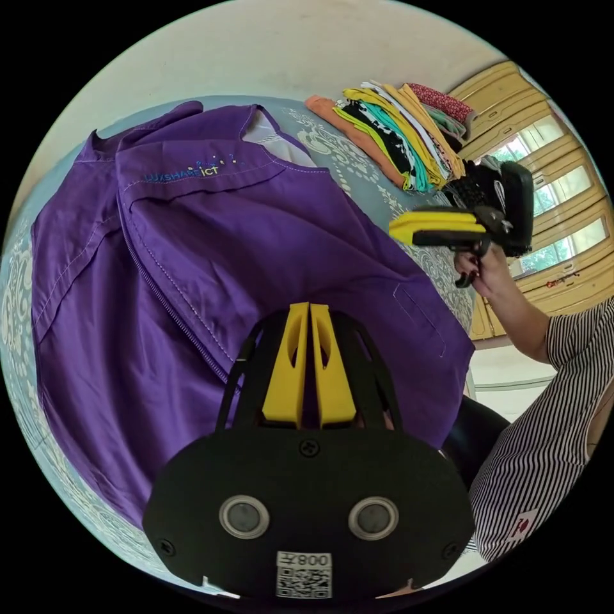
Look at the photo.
Operator: Estimate depth: the point at (174, 304). In m, please.
Robot: 0.095
Operator: Which of the point at (245, 222) and the point at (326, 383) is at the front, depth-wise?
Robot: point at (326, 383)
Operator: From the camera's point of view, how much farther is the point at (179, 348) than the point at (329, 426), in m?
Robot: 0.039
